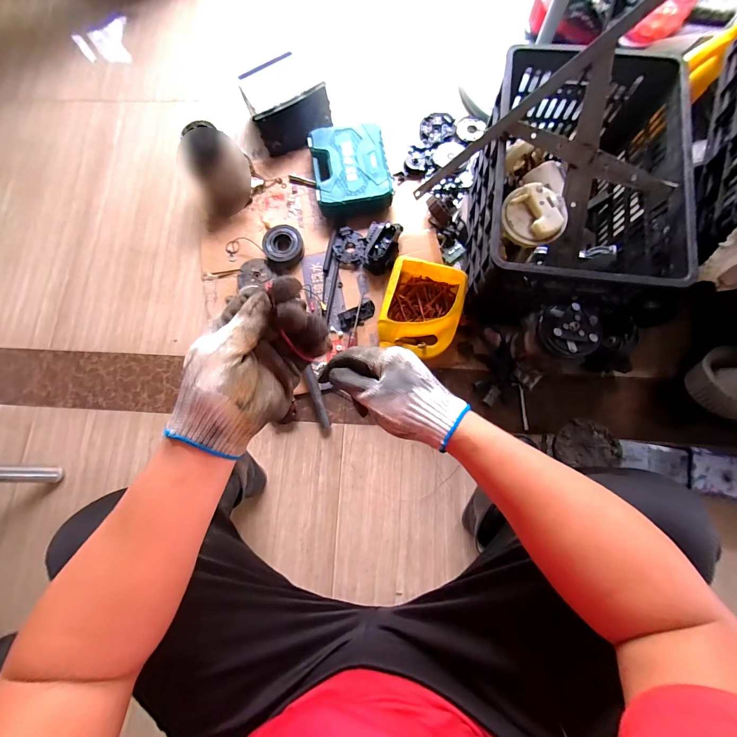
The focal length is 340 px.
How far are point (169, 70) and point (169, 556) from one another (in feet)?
4.841

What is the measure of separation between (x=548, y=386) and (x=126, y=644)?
0.852 metres

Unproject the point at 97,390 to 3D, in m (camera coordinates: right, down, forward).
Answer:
(-0.708, 0.057, 0.880)

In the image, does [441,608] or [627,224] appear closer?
[441,608]

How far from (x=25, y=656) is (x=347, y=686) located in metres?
0.282

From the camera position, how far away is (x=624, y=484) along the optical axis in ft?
1.179

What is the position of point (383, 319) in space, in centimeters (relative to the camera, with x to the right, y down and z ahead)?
(3.5, -11.2, 78.0)

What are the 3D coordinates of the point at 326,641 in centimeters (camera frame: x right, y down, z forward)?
(-5.2, 34.0, 41.9)

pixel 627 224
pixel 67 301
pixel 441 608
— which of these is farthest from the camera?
pixel 67 301

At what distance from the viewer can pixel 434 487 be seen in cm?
80.8

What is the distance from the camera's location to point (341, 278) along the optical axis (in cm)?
89.4

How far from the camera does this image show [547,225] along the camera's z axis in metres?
0.610

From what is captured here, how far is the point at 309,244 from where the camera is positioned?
927 mm

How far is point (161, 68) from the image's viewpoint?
1.104m

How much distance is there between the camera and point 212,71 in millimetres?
1082

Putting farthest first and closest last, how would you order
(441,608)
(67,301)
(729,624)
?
(67,301)
(441,608)
(729,624)

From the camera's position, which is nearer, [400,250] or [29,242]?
[400,250]

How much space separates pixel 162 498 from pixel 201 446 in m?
0.049

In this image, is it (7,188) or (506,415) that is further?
(7,188)

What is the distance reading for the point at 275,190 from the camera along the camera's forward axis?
0.969 meters

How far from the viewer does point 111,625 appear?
0.254 meters

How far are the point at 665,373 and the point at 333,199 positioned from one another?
933 mm

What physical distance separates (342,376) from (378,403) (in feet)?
0.154
